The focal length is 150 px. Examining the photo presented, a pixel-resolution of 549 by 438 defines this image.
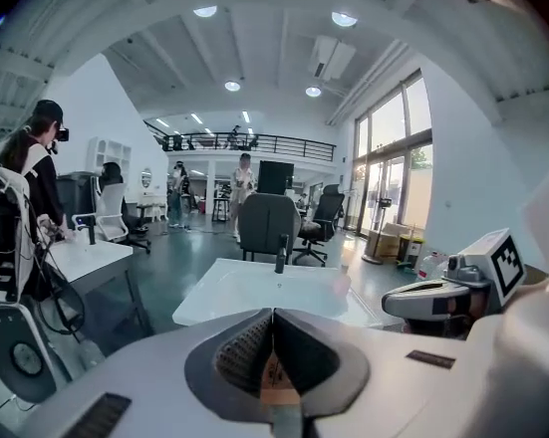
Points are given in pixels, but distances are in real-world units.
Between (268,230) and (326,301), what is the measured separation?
2.035 ft

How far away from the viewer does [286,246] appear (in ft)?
2.088

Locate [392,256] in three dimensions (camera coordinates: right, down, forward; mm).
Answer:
(2313, 688, 2473)

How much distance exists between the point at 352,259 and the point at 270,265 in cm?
219.1

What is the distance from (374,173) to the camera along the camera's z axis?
4076 mm

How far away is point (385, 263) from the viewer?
227.2cm

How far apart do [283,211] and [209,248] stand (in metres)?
1.729

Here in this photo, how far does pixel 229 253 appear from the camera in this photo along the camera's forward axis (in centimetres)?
210.3

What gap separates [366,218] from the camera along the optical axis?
4285mm

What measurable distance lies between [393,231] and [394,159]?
2008 mm

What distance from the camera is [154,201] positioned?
12.123ft

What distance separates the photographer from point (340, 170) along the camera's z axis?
5.699 meters

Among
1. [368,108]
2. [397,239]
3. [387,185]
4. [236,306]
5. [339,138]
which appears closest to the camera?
[236,306]

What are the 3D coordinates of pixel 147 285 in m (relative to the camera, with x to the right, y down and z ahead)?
(-1.171, 0.590, 1.055)

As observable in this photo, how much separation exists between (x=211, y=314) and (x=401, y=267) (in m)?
2.971

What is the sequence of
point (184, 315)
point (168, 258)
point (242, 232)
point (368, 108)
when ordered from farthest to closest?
point (368, 108) → point (168, 258) → point (242, 232) → point (184, 315)

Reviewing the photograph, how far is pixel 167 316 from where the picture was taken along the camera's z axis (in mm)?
791

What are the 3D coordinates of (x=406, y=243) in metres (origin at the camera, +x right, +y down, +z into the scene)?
(2.265, 0.372, 2.100)

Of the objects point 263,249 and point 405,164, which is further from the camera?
point 405,164

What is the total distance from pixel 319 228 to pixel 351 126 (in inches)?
216.11

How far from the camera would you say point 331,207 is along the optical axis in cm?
205.1

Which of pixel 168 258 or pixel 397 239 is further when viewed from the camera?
pixel 397 239
